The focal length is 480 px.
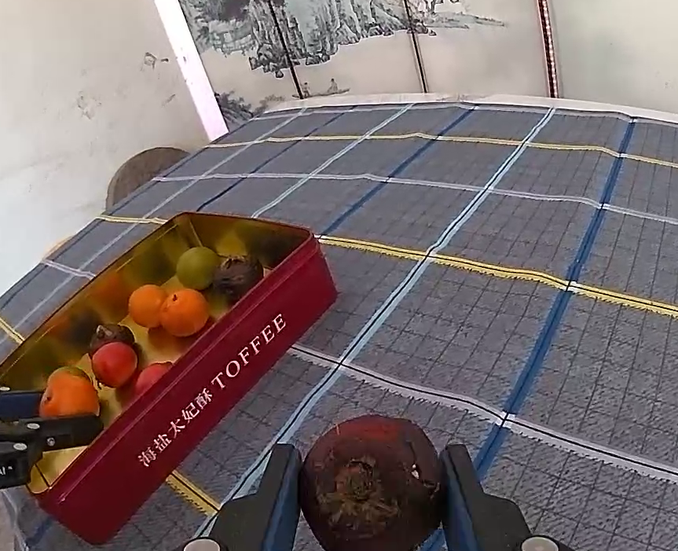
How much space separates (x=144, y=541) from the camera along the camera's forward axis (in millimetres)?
212

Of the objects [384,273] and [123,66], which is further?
[123,66]

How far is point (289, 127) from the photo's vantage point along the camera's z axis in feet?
2.38

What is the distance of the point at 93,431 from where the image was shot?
0.24 m

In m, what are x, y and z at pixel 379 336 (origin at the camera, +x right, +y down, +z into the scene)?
(0.024, 0.037, 0.290)

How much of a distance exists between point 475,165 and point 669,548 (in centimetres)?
38.1

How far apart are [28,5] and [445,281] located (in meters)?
1.86

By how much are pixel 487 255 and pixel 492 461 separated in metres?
0.16

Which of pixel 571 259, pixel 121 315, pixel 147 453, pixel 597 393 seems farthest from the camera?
pixel 121 315

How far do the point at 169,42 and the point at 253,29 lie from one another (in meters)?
0.49

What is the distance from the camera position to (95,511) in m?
0.21

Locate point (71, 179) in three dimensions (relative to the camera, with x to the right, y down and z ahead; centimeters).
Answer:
(-101.9, -39.0, 162.1)

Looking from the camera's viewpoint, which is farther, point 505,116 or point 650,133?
point 505,116

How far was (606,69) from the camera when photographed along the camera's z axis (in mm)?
760

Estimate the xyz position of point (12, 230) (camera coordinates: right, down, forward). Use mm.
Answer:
(-1200, -201, 1481)

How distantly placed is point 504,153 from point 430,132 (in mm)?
120

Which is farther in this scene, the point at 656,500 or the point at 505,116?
the point at 505,116

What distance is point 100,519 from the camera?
0.698 ft

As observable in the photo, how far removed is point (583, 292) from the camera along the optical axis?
0.885 ft

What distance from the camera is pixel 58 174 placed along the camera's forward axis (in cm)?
157.8

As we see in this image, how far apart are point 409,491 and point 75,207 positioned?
1901 millimetres

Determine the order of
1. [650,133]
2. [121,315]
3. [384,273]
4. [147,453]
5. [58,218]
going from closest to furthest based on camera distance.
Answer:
[147,453]
[384,273]
[121,315]
[650,133]
[58,218]

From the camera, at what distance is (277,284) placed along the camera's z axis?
0.947 ft
